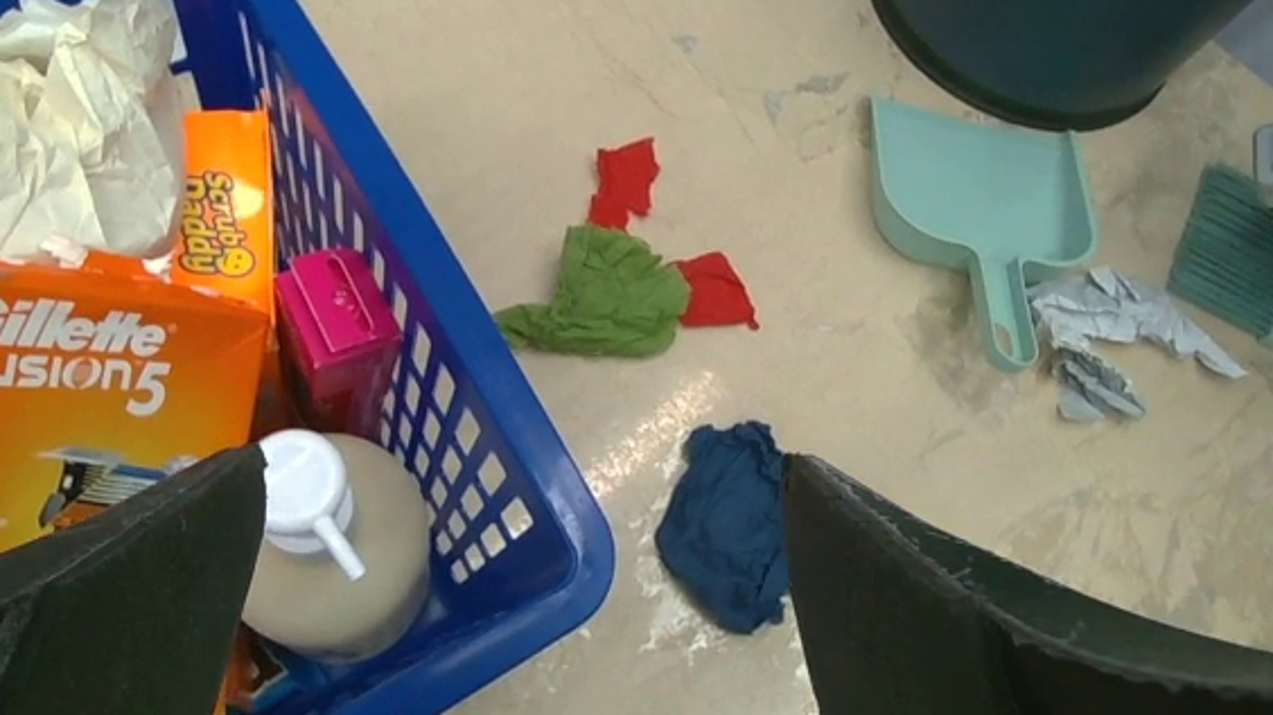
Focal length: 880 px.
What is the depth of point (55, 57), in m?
0.272
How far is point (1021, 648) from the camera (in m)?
0.071
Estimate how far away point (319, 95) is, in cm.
29.4
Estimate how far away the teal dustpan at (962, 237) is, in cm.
55.0
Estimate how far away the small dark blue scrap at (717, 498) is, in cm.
44.4
